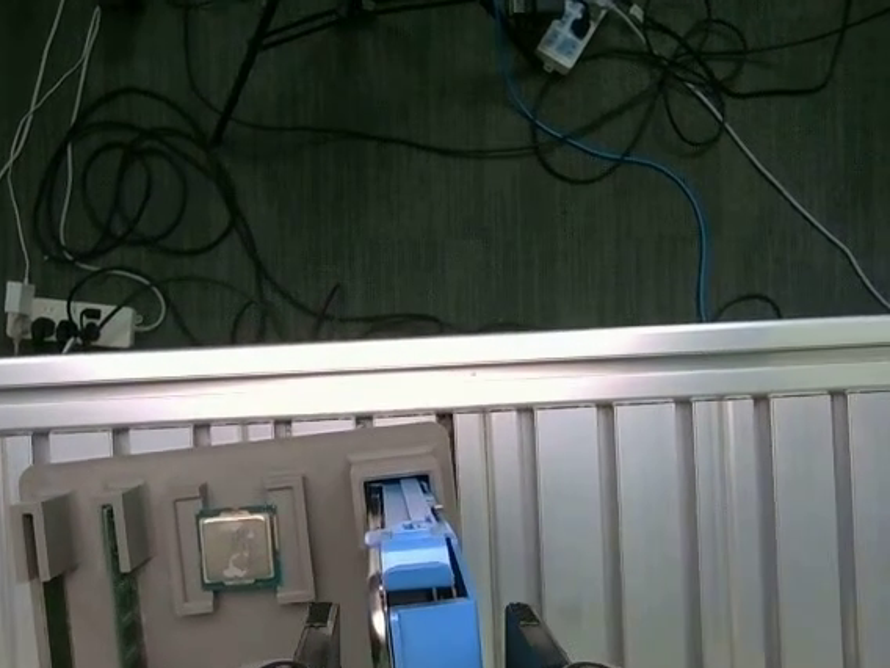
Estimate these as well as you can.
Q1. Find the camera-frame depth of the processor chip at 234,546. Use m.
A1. I'd say 0.285 m.

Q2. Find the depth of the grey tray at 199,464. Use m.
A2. I'd say 0.297 m.

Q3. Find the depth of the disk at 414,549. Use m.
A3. I'd say 0.158 m.

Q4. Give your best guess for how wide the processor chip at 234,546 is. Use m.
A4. About 0.036 m, judging by the image.

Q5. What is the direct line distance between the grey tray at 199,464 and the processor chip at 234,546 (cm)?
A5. The distance is about 4.3 cm.

